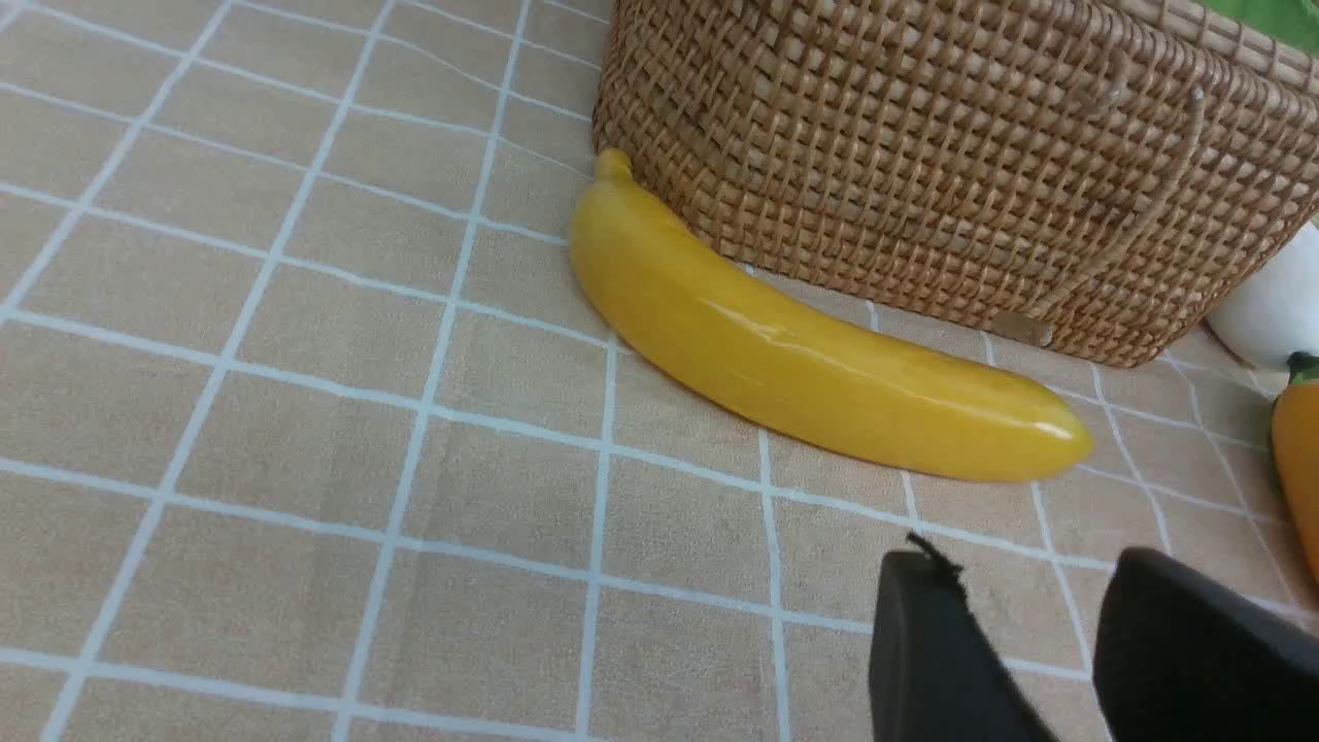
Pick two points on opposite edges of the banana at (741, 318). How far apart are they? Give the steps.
Actual span ≈ 16.0 cm
Edges: (572, 224), (1032, 480)
Span in the image = sqrt((1032 - 572)^2 + (480 - 224)^2) = 526 px
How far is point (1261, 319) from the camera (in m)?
0.386
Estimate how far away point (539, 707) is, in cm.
20.4
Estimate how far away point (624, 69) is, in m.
0.315
